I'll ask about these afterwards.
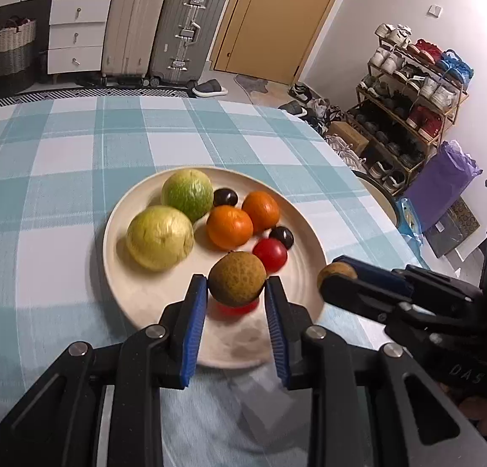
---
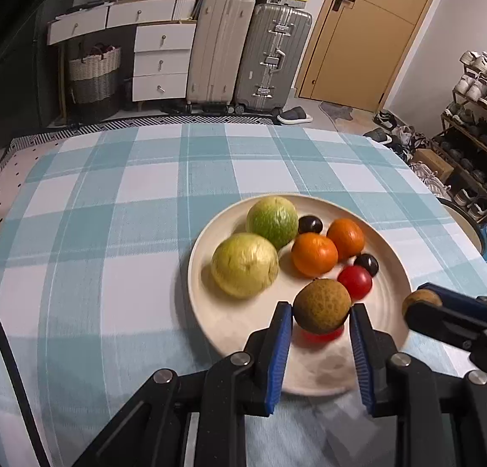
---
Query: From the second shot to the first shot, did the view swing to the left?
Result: No.
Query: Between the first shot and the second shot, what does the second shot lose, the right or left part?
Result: Right.
